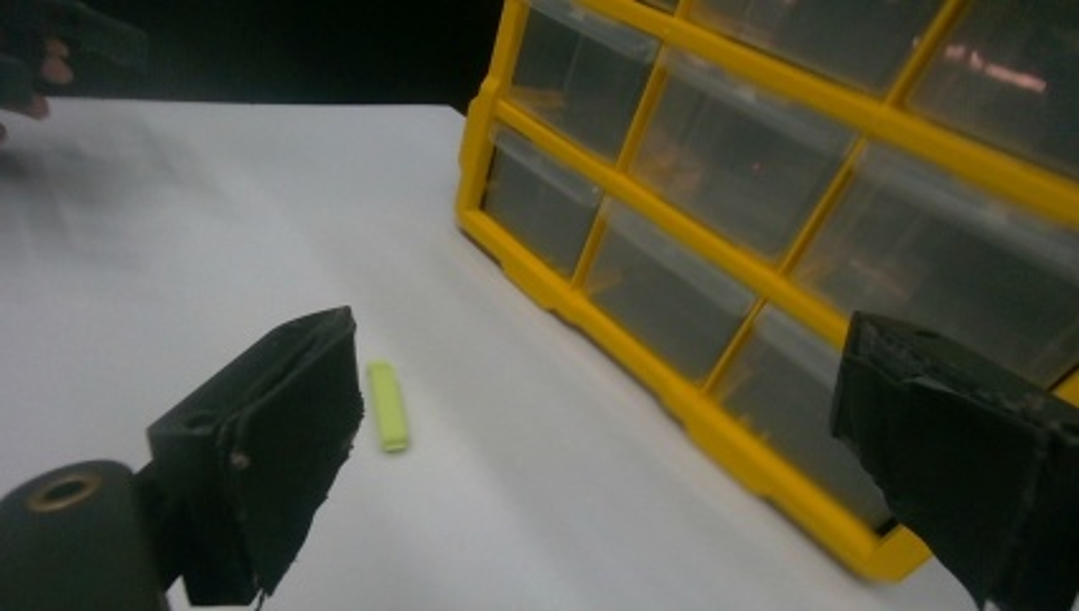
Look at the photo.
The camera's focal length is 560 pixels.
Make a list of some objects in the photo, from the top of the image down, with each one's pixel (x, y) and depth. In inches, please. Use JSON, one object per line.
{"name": "yellow storage drawer cabinet", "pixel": [711, 192], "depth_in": 12.6}
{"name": "light green block", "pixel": [385, 390], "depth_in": 12.0}

